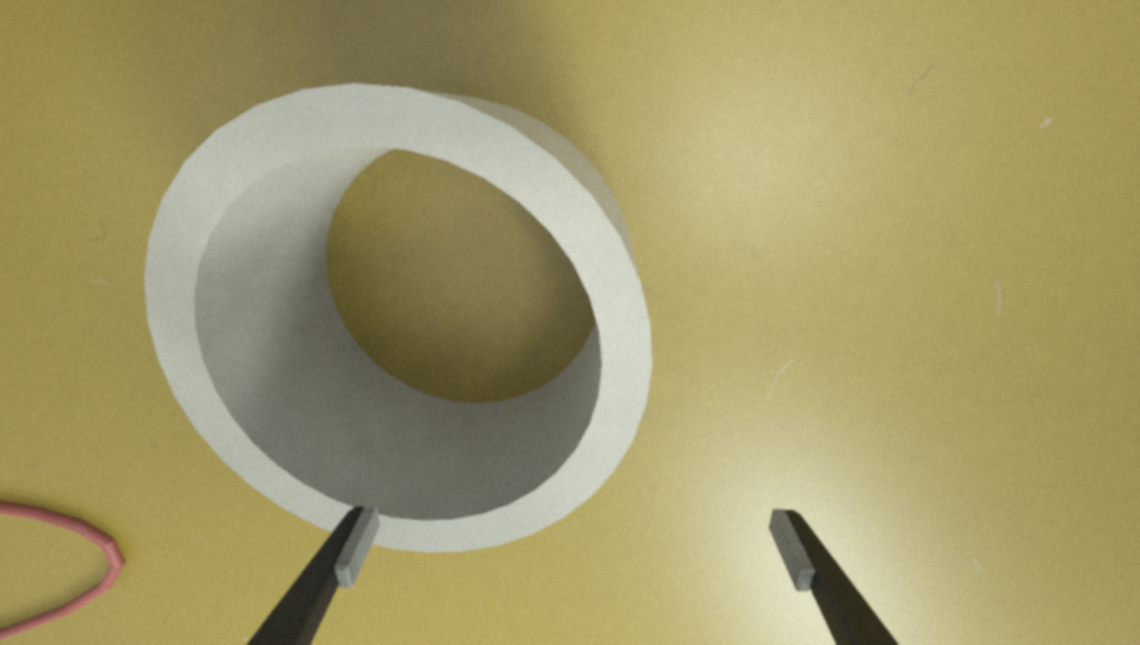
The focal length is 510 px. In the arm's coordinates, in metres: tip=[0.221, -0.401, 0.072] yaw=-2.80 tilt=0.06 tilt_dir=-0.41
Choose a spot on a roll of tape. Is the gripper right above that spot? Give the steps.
Roll of tape: at (309, 375)
Going straight down, the gripper lands at: (574, 506)
Gap right in the picture: about -0.066 m
Gap up in the picture: about 0.016 m
Picture right, in the arm's axes = (cos(yaw), sin(yaw)) = (cos(-2.80), sin(-2.80)) = (-0.942, -0.335)
Picture up, in the arm's axes = (-sin(yaw), cos(yaw)) = (0.335, -0.942)
Move = gap right * picture right + gap up * picture up = -0.066 * (-0.942, -0.335) + 0.016 * (0.335, -0.942) = (0.068, 0.007) m
New position = tip + move = (0.221, -0.401) + (0.068, 0.007) = (0.289, -0.394) m
Distance to move = sqrt(0.068^2 + 0.007^2) = 0.068 m
Lined up (within 0.02 m)? 0.068 >= 0.02, so no
